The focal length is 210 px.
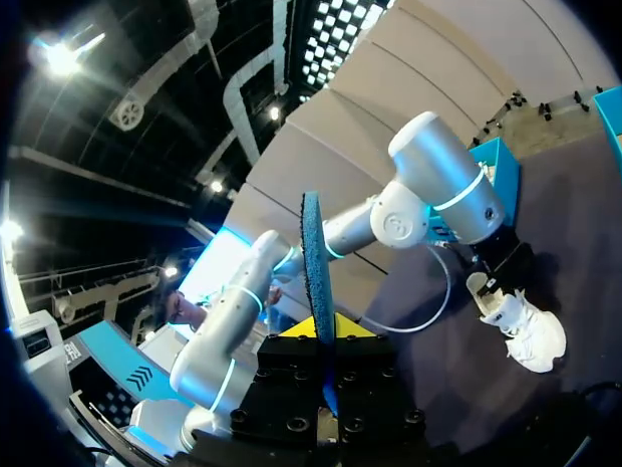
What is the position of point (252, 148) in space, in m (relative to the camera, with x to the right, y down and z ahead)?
(-1.703, -2.418, 5.532)

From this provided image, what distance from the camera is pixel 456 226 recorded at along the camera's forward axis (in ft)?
0.79

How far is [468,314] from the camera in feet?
1.36

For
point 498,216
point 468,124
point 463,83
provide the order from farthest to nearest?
1. point 468,124
2. point 463,83
3. point 498,216

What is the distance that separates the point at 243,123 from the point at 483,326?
6.18 metres

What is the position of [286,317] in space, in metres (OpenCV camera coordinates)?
(-0.283, 0.927, 2.199)

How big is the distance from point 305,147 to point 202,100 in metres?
3.59

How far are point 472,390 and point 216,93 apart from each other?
5515 millimetres

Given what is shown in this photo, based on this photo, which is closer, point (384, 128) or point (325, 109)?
point (325, 109)

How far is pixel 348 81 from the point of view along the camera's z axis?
188.6 cm

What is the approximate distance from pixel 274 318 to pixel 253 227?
996 millimetres

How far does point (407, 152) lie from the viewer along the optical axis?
0.23 metres

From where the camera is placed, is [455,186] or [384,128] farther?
[384,128]

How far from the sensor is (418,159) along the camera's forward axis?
8.95 inches

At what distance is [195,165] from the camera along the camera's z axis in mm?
4904

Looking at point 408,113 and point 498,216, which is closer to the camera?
point 498,216

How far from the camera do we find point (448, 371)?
358 mm

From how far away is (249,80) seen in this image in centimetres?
428.4

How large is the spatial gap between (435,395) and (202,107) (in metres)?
5.41

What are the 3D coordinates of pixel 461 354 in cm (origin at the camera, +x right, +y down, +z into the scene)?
(36.4, 29.8, 35.7)

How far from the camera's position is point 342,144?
1.83 meters

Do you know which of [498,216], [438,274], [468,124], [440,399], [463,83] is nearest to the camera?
[498,216]

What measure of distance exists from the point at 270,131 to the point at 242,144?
2.924ft
